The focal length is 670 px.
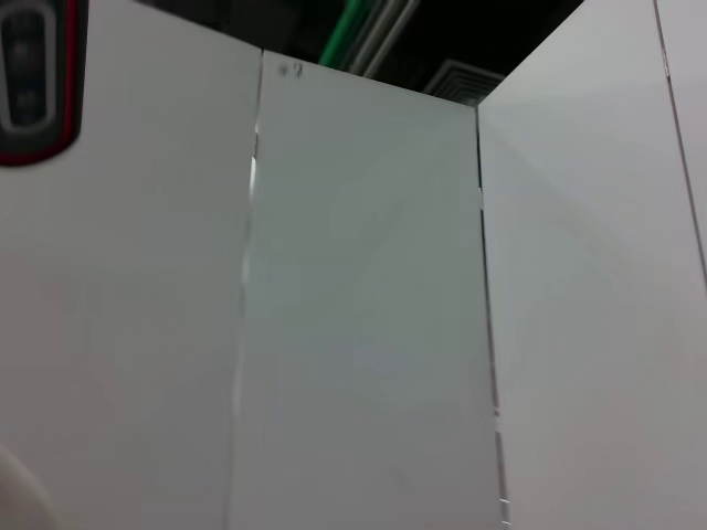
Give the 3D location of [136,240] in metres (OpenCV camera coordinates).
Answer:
(-0.288, -0.035, 0.864)

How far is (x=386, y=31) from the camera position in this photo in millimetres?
2492

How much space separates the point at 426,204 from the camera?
1.083 metres

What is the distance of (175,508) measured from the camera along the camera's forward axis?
0.785 m

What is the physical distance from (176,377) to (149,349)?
0.047m

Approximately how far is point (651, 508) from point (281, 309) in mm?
508

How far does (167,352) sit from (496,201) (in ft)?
1.879

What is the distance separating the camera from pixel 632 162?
0.834 metres

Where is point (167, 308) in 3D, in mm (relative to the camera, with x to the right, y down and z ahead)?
(-246, 53, 853)

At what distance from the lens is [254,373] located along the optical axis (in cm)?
87.7

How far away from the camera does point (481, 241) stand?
3.613 ft

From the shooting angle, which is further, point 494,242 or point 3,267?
point 494,242

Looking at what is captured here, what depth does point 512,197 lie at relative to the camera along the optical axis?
1.059m

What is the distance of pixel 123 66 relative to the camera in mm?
934

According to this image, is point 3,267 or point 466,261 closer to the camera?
point 3,267

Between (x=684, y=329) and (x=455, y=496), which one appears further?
(x=455, y=496)

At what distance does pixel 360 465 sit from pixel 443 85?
2.109 meters

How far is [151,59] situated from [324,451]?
1.960ft

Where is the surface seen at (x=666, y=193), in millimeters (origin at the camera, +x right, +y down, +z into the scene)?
(353, -85, 779)

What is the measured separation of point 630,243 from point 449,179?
36.7 cm

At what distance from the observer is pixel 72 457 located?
753 mm
